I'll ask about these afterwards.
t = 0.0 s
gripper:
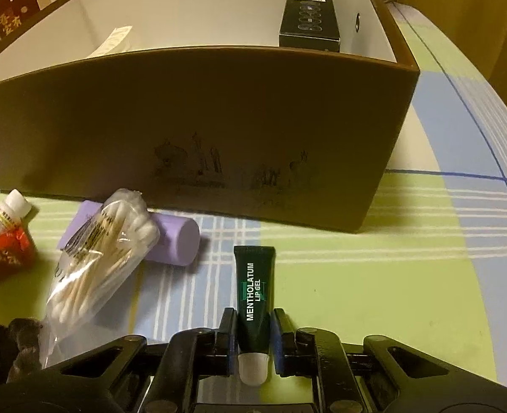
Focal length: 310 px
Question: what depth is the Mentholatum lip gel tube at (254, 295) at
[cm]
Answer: 15.2

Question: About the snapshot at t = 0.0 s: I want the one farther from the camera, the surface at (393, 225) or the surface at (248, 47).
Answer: surface at (393, 225)

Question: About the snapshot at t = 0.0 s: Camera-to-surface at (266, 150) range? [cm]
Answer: 15.2

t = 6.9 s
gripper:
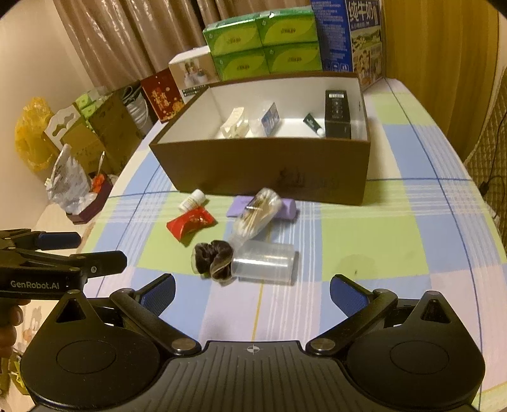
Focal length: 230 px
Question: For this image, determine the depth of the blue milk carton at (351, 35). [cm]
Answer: 38.5

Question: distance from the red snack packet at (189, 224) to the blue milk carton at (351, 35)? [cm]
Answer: 53.8

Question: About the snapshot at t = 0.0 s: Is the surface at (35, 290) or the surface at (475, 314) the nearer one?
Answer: surface at (475, 314)

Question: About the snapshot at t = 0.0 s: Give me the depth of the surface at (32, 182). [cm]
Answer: 21.7

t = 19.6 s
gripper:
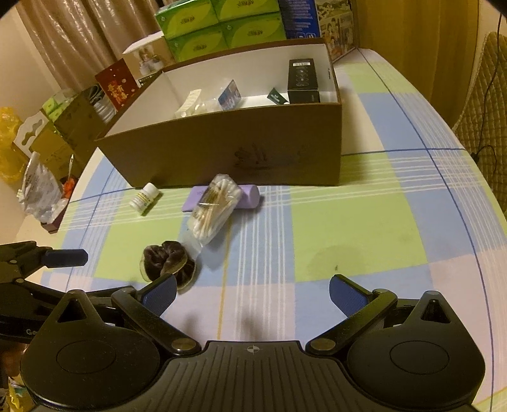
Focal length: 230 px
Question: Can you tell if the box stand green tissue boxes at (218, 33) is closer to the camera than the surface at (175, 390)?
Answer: no

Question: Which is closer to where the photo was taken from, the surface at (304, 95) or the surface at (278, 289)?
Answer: surface at (278, 289)

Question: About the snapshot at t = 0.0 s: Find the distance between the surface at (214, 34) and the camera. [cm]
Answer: 34.1

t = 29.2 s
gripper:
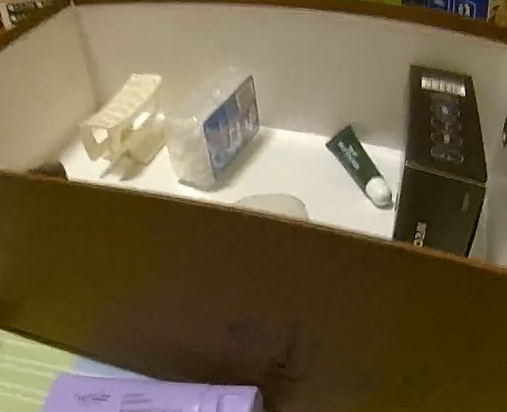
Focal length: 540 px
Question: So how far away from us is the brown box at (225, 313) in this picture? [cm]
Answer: 20.8

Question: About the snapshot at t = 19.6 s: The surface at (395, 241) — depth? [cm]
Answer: 22.5

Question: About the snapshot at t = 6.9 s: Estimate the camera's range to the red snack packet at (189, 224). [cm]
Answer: 36.3

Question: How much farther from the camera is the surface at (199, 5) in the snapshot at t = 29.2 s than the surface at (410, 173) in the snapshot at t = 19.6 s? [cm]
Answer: 12.5

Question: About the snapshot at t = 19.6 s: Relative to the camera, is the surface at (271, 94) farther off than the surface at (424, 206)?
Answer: yes

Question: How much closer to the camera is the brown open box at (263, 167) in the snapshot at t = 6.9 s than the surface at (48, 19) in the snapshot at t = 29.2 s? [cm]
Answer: 6.4

